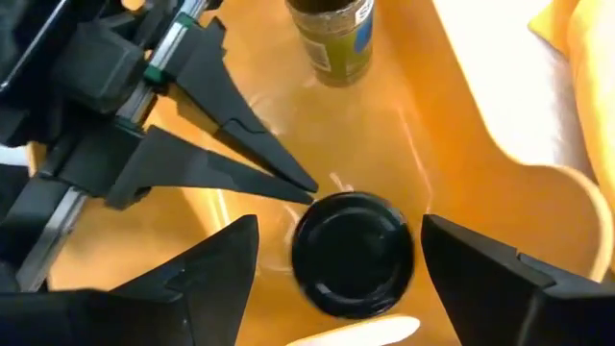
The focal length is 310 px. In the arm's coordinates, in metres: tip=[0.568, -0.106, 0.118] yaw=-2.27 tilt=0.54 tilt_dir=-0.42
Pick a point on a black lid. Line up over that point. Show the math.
Black lid: pixel (354, 253)
Spot straight below the gripper: (344, 226)
Error right in the picture ~ 0.003 m
Error up in the picture ~ -0.009 m
Picture right, in the arm's axes = (cos(yaw), sin(yaw)) = (cos(-2.27), sin(-2.27)) = (-0.644, -0.765)
Picture up, in the arm's axes = (-sin(yaw), cos(yaw)) = (0.765, -0.644)
Move = error right * picture right + error up * picture up = 0.003 * (-0.644, -0.765) + (-0.009) * (0.765, -0.644) = (-0.009, 0.004) m
Goal = tip + move = (0.568, -0.106) + (-0.009, 0.004) = (0.559, -0.102) m
Length of the move = sqrt((-0.009)**2 + 0.004**2) = 0.010 m
Lined up to begin with (within 0.02 m)? 0.010 < 0.02, so yes
